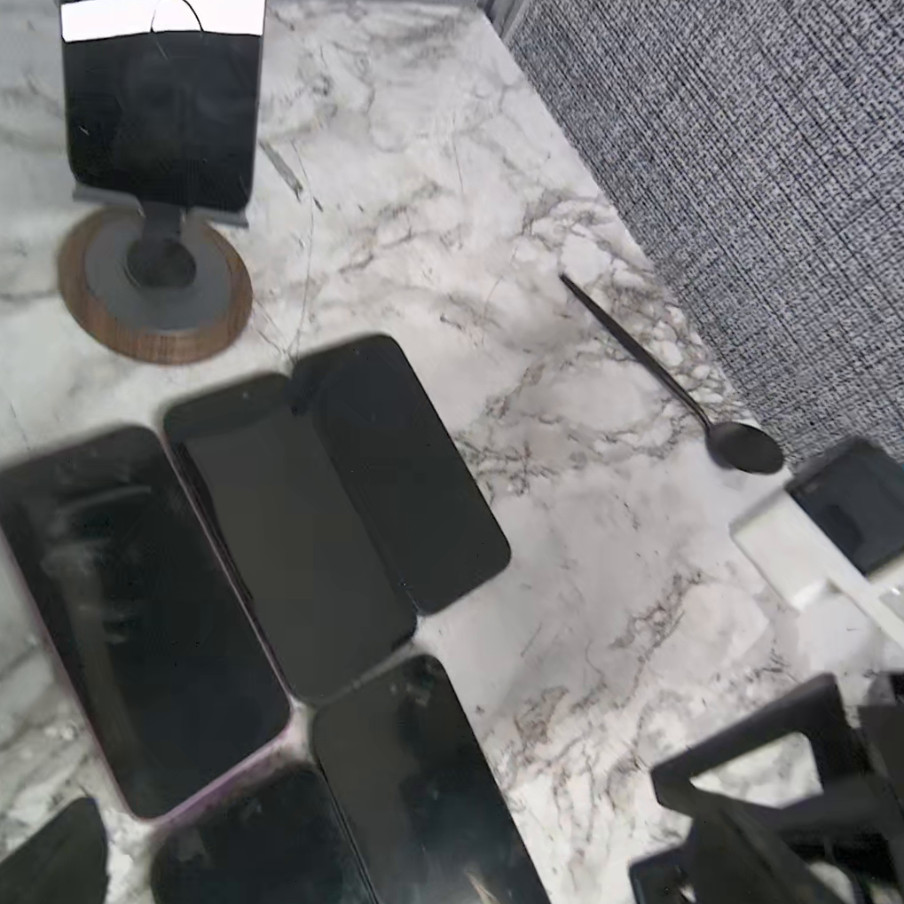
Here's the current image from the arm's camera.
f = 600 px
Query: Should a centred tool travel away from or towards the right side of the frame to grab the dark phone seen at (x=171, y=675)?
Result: Away from
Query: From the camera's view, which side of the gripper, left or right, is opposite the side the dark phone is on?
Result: Right
